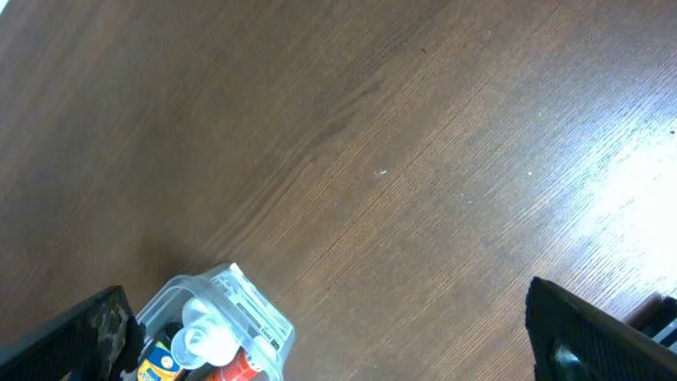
> In the end effector's frame, what displacement reaches the white bottle at (204, 343) (meters)? Answer in a sentence.
The hand-frame displacement from the fingertips to the white bottle at (204, 343) is 0.10 metres to the left, 0.22 metres down and 0.18 metres forward.
